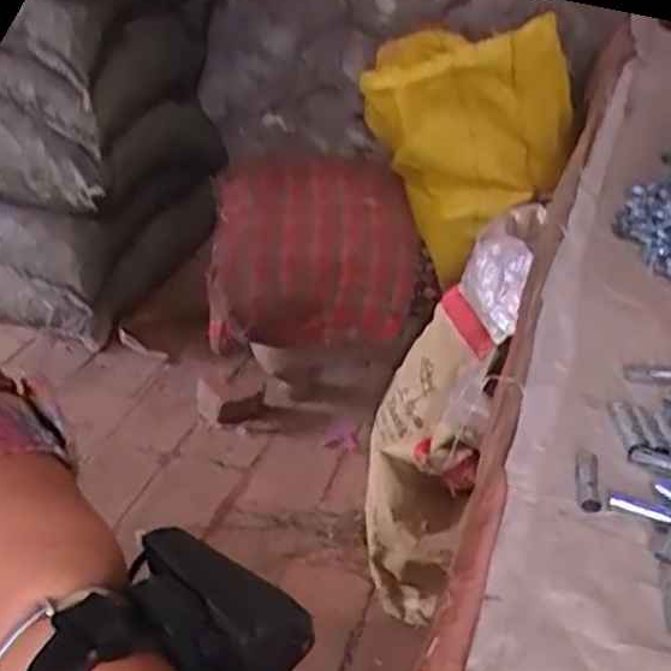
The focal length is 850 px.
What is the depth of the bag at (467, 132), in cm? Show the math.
Opposite edges: (442, 29), (442, 289)
Actual span ≈ 31.6 cm
Span in the image = 289 − 29 = 260 px
Depth = focal length × actual span ÷ span in the image = 850 × 31.6 ÷ 260 = 103.3 cm
